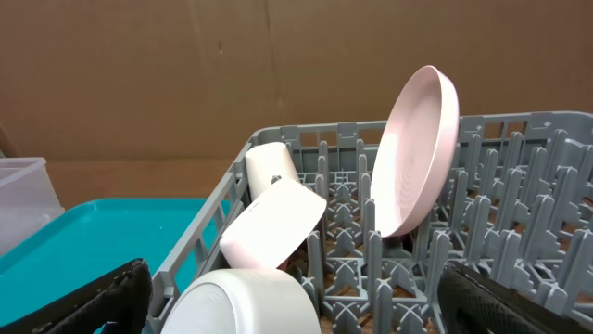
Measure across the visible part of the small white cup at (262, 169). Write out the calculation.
Physical span ≈ 6.0 cm
Edges: (247, 175), (291, 159)
Span in pixels = √((291 − 247)² + (175 − 159)²) = 47 px
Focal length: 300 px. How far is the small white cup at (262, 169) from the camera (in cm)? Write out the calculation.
Depth = focal length × physical span / span in pixels = 300 × 6.0 / 47 = 38.3 cm
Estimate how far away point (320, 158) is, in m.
0.42
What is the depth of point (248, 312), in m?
0.17
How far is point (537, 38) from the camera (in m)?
0.48
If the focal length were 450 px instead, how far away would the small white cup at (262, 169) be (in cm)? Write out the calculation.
Depth = focal length × physical span / span in pixels = 450 × 6.0 / 47 = 57.4 cm
